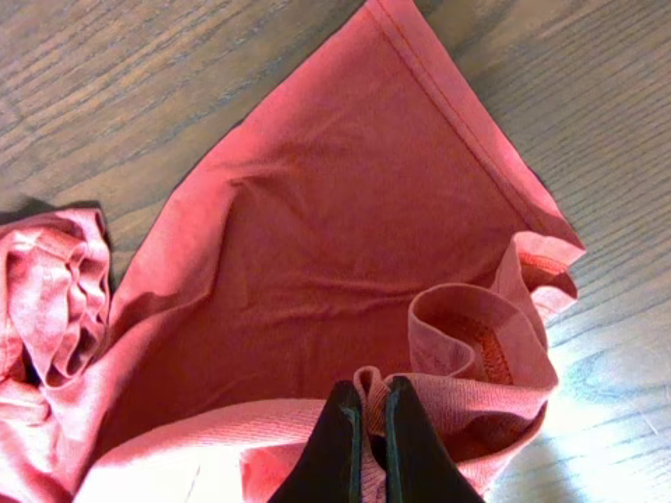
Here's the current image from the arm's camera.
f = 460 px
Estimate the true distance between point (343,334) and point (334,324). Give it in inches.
0.3 inches.

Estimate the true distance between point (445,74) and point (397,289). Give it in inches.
4.5 inches.

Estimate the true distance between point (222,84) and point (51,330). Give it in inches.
6.7 inches.

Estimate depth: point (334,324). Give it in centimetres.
26.3 centimetres.

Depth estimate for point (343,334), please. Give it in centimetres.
26.4 centimetres.

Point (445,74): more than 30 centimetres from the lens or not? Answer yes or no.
No.

